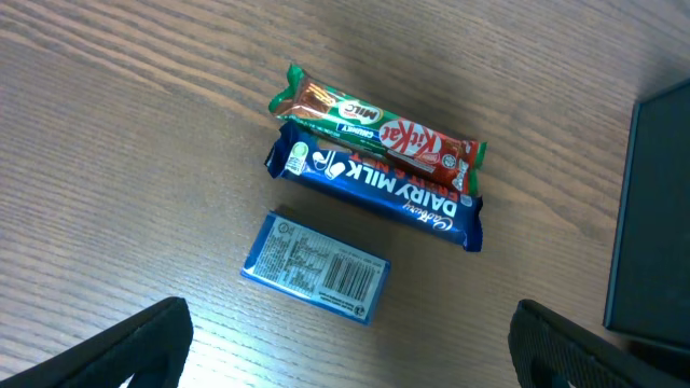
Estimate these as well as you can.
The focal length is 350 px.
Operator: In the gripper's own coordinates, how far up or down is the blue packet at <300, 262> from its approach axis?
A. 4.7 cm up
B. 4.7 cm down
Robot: B.
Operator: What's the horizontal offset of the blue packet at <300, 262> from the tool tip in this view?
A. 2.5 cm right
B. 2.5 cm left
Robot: B.
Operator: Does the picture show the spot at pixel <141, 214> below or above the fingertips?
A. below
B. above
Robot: B.
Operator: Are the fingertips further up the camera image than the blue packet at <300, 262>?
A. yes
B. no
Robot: B.
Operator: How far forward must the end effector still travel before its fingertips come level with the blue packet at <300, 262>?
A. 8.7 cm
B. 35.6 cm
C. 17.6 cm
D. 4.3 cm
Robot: A.
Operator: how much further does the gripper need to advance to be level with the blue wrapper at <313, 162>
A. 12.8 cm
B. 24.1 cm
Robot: A.
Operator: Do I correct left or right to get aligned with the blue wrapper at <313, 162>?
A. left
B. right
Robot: A.
